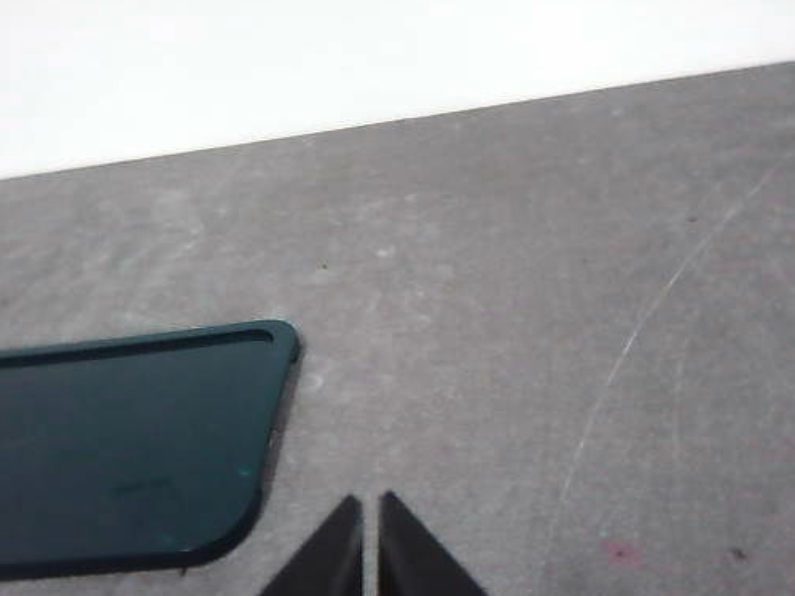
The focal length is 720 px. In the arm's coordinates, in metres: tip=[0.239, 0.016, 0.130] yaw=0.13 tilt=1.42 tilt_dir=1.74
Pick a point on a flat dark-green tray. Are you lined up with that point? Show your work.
Flat dark-green tray: pixel (69, 450)
Where the gripper would land if lowered straight down: below the image
Error right in the image: about -0.168 m
Error up in the image: about 0.179 m
Image right, in the arm's axes = (cos(yaw), sin(yaw)) = (cos(0.13), sin(0.13)) = (0.992, 0.130)
Image up, in the arm's axes = (-sin(yaw), cos(yaw)) = (-0.130, 0.992)
Move = error right * image right + error up * image up = -0.168 * (0.992, 0.130) + 0.179 * (-0.130, 0.992) = (-0.190, 0.156) m
Target = tip + move = (0.239, 0.016) + (-0.190, 0.156) = (0.049, 0.172) m
Length of the move = sqrt((-0.190)^2 + 0.156^2) = 0.246 m
Lined up (within 0.02 m)? 0.246 >= 0.02, so no
